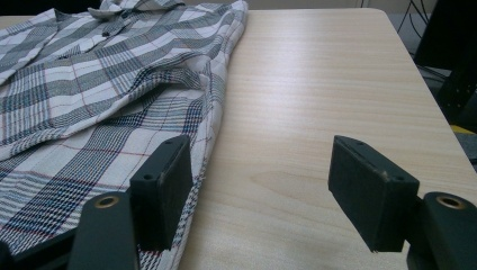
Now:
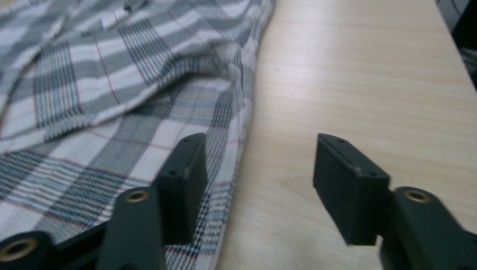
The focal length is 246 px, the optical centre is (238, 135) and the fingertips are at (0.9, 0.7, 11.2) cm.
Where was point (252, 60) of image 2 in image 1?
[222, 70]
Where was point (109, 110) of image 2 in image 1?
[80, 123]
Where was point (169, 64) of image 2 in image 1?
[141, 77]
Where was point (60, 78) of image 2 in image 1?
[32, 96]
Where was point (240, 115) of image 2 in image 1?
[208, 117]
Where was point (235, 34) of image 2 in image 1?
[207, 49]
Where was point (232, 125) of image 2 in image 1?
[200, 127]
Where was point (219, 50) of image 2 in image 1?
[190, 62]
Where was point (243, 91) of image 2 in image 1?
[212, 96]
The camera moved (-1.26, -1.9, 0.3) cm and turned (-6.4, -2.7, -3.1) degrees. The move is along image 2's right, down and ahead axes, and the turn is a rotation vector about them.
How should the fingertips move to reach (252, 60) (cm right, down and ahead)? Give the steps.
In image 1: (222, 70)
Lens distortion: small
Without the rotation = (222, 70) rotated by (6.4, 2.7, 3.1) degrees = (238, 39)
Parallax in y = 39 - 60 = -21 px
Pixels from centre = 39 - 135 = -96 px
Depth = (focal length * move down - pixels from centre * move ahead) / parallax = (246 * (-1.9) - (-96) * 0.3) / (-21) = (-467.4 - (-28.8)) / (-21) = -438.6 / (-21) = 20.9 cm
Right of the camera = (x - centre x) * depth / focal length = (252 - 238) * 20.9 / 246 = 1.2 cm
Down from the camera = (y - centre y) * depth / focal length = (60 - 135) * 20.9 / 246 = -6.4 cm
Offset = (right, down, depth) - fingertips = (1.2, -6.4, 20.9) - (0.9, 0.7, 11.2) = (0.3, -7.1, 9.7) cm
Between the fingers? no
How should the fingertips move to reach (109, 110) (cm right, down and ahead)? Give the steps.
In image 1: (80, 123)
Lens distortion: small
Without the rotation = (80, 123) rotated by (6.4, 2.7, 3.1) degrees = (96, 88)
Parallax in y = 88 - 110 = -22 px
Pixels from centre = 88 - 135 = -47 px
Depth = (focal length * move down - pixels from centre * move ahead) / parallax = (246 * (-1.9) - (-47) * 0.3) / (-22) = (-467.4 - (-14.1)) / (-22) = -453.3 / (-22) = 20.6 cm
Right of the camera = (x - centre x) * depth / focal length = (109 - 238) * 20.6 / 246 = -10.8 cm
Down from the camera = (y - centre y) * depth / focal length = (110 - 135) * 20.6 / 246 = -2.1 cm
Offset = (right, down, depth) - fingertips = (-10.8, -2.1, 20.6) - (0.9, 0.7, 11.2) = (-11.7, -2.8, 9.4) cm
Between the fingers? no
